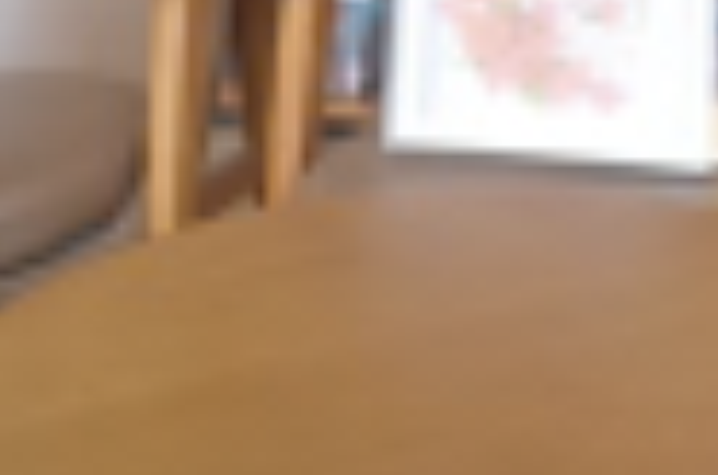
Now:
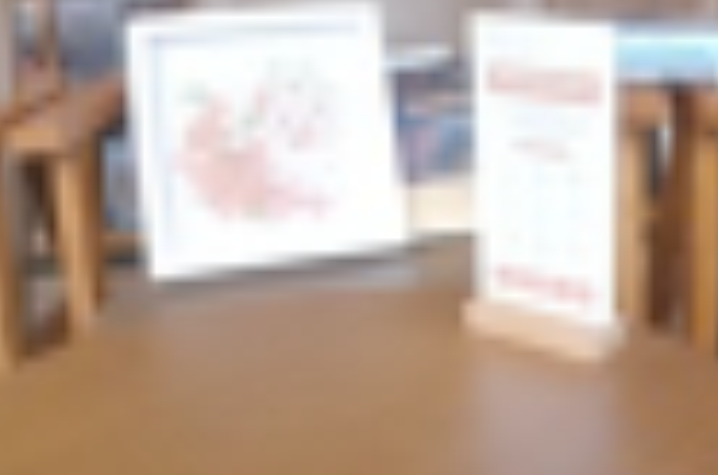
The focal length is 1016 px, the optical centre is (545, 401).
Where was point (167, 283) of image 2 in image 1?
[403, 153]
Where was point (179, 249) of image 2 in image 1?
[428, 112]
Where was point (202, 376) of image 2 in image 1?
[528, 286]
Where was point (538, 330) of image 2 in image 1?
out of view
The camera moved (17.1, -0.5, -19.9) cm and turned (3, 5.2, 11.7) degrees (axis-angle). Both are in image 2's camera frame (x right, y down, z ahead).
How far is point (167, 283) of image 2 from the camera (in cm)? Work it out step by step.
Same point in image 1: (403, 153)
Lens distortion: too large to triangulate
Estimated depth ≈ 101.1 cm
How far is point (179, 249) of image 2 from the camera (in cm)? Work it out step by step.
Same point in image 1: (428, 112)
Lens distortion: too large to triangulate
Estimated depth ≈ 100.7 cm
